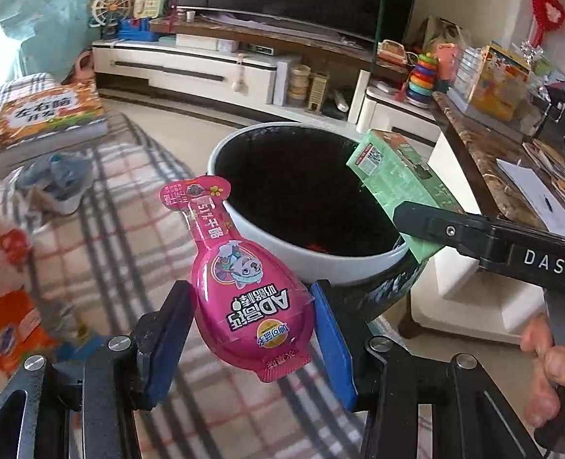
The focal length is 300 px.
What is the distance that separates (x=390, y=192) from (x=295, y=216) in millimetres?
211

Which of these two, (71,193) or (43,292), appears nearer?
(43,292)

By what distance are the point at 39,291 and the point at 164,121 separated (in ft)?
4.37

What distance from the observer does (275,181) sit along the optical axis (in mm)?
361

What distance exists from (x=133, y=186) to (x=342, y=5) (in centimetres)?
132.2

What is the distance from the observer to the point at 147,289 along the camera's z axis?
7.31 inches

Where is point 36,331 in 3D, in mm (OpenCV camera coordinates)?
(-123, 56, 111)

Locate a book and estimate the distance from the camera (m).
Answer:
[48,119], 0.271 m

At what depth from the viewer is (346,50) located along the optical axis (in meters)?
1.13

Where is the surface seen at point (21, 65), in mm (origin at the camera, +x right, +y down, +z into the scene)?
(-1314, -830, 939)

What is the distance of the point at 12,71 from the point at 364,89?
1.81 metres

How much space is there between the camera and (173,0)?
1154mm

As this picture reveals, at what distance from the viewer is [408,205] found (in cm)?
16.5

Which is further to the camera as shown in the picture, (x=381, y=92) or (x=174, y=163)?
(x=381, y=92)

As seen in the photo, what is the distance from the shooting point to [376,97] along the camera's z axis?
45.50 inches

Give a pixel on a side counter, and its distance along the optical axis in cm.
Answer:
(490, 163), 53.8 cm

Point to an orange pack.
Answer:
(9, 330)

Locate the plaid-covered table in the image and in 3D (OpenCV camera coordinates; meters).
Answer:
(147,202), at (-0.107, -0.021, 0.224)

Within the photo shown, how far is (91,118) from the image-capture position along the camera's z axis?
283 millimetres

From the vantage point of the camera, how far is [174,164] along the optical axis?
0.894 ft

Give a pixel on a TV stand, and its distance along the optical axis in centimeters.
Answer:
[215, 69], 125.4 centimeters

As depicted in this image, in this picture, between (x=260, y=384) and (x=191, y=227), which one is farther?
(x=260, y=384)

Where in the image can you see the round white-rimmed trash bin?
(264, 227)
